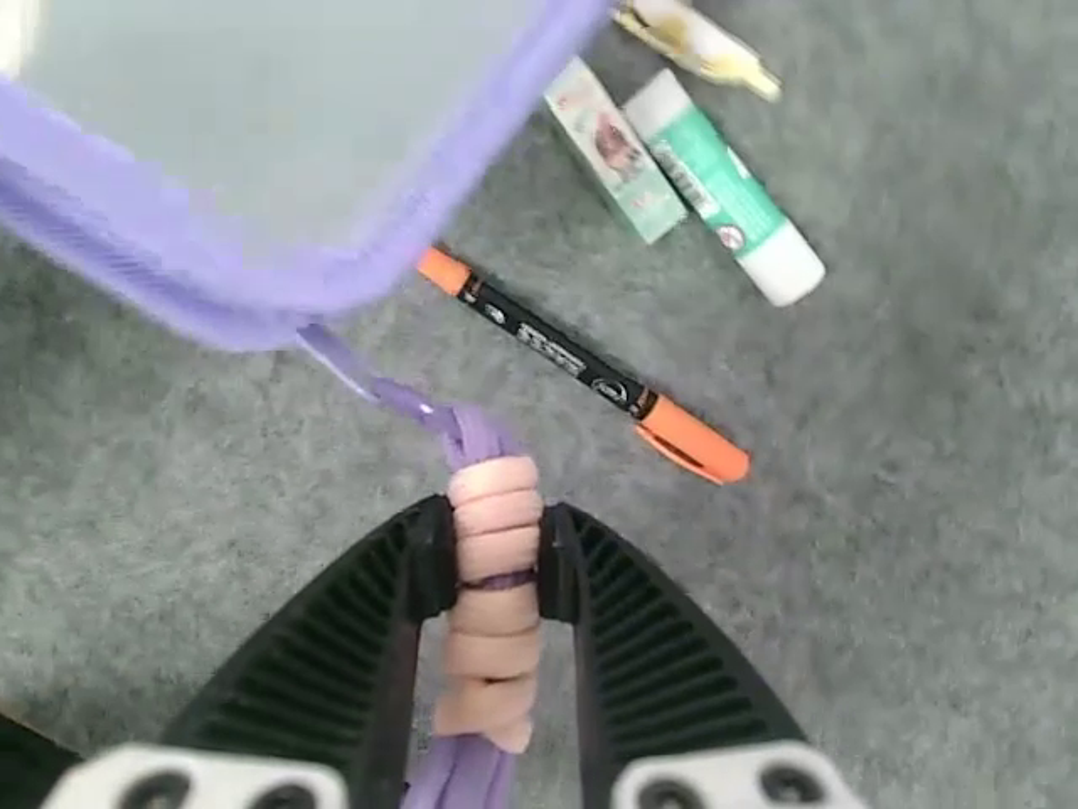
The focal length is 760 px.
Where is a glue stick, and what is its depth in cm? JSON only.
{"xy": [704, 169], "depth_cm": 23.4}
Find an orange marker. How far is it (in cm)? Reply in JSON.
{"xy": [667, 428], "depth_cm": 25.6}
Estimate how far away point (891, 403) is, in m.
0.276
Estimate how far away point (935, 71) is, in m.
0.258
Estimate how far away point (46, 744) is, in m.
0.265
